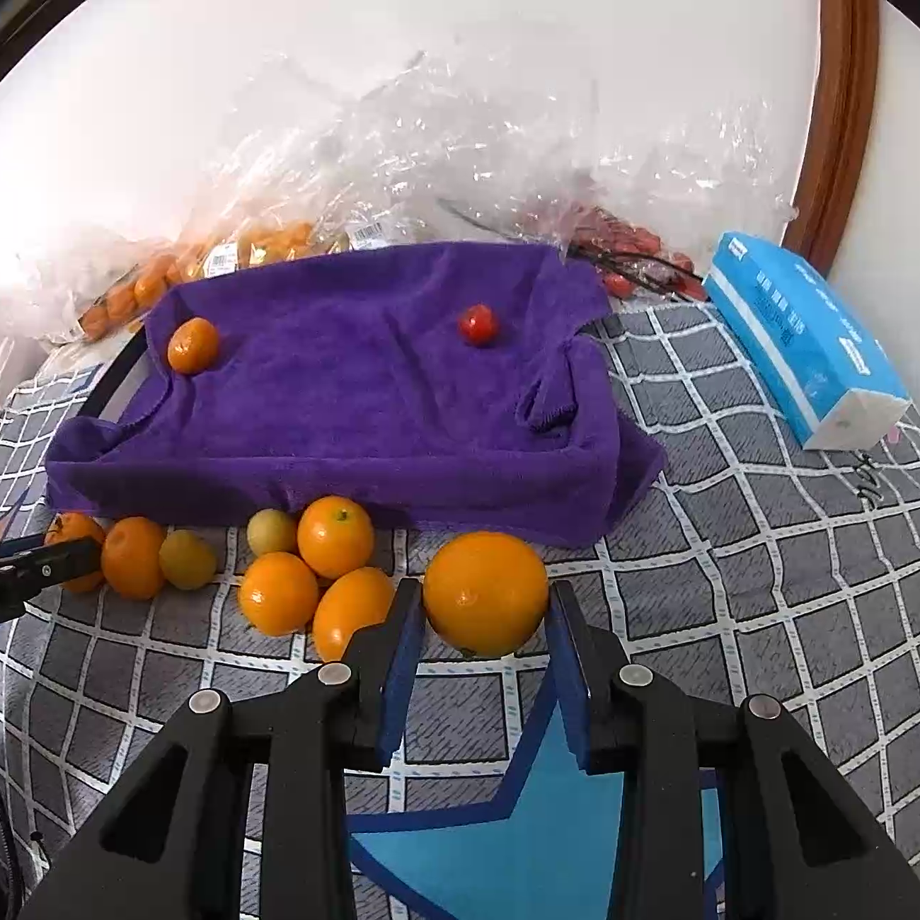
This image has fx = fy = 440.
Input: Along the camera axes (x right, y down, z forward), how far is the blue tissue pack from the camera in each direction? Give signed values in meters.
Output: 0.178, -0.074, 0.186
